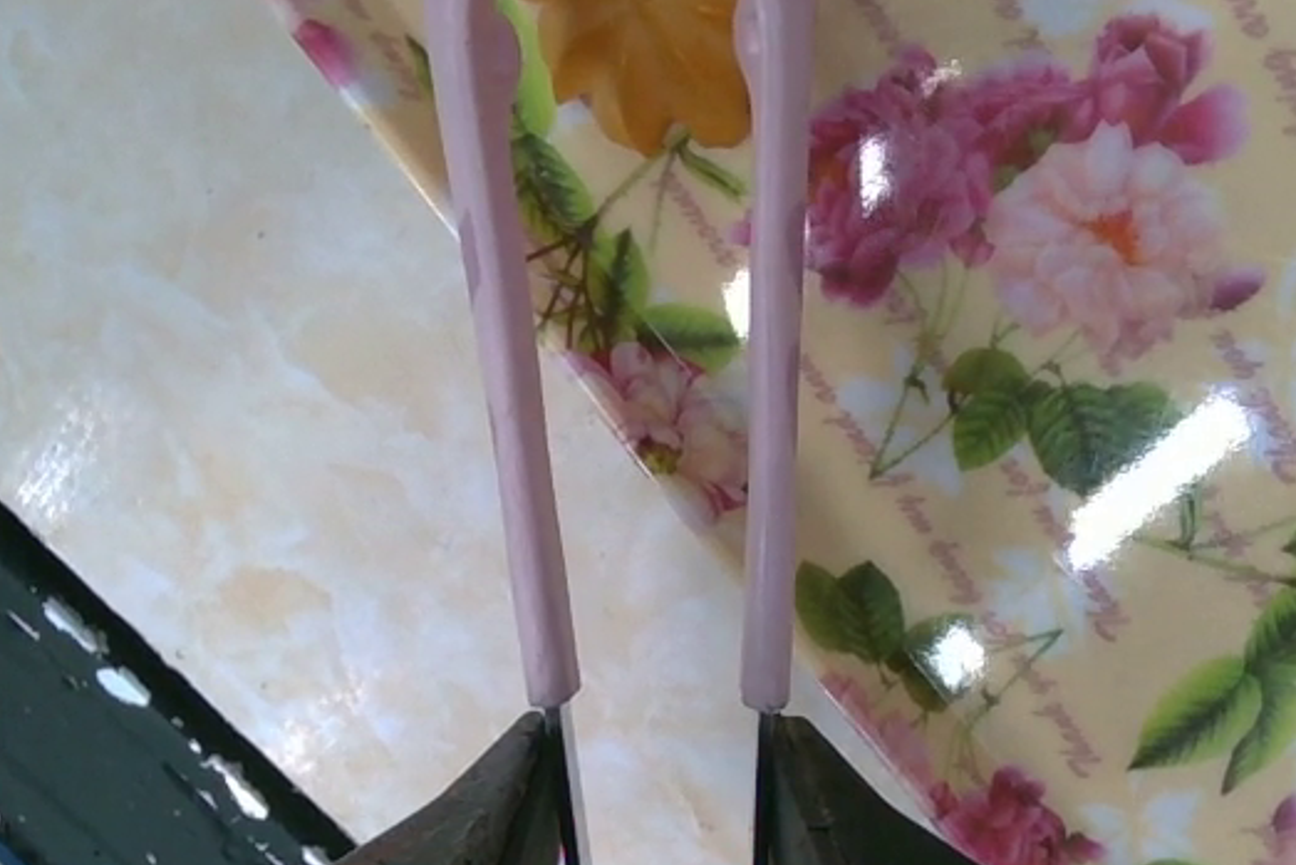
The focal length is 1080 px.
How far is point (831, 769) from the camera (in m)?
0.119
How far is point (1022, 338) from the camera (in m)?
0.161
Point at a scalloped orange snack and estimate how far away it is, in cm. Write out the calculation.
Pixel: (640, 58)
Opposite edges: (551, 70), (739, 70)
Size in pixels = 739 - 551 = 188 px
Actual size ≈ 2.8 cm
Distance = focal length × actual size / size in pixels = 1080 × 2.8 / 188 = 16.1 cm
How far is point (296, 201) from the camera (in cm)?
18.1
